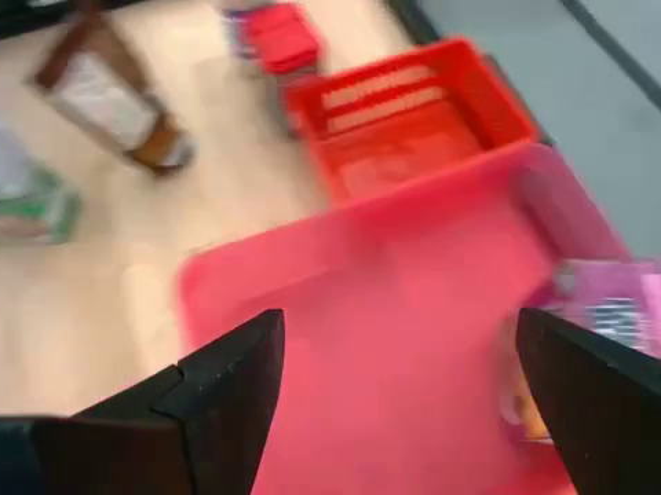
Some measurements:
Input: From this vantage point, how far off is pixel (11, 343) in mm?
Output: 323 mm
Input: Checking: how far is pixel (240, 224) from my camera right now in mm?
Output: 351 mm
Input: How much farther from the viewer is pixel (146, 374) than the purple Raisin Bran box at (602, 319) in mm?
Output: 133 mm
